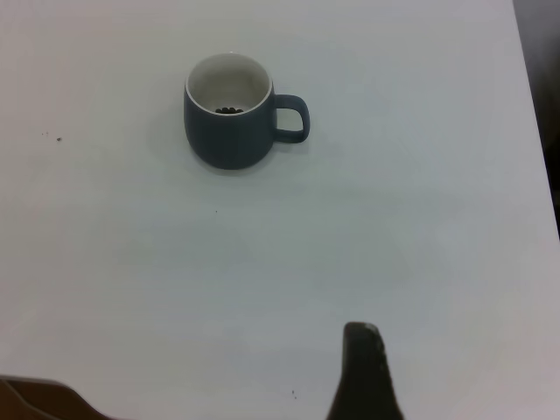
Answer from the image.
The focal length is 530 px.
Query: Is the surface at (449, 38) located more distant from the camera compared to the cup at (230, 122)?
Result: Yes.
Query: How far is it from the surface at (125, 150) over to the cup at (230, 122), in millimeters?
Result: 139 mm.
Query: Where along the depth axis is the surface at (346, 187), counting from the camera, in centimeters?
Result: 55.6 cm.
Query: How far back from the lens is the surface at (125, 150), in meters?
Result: 0.570 m.
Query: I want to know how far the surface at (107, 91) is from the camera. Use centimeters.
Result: 60.8 cm.
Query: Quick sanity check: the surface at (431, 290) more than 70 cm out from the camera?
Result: No.
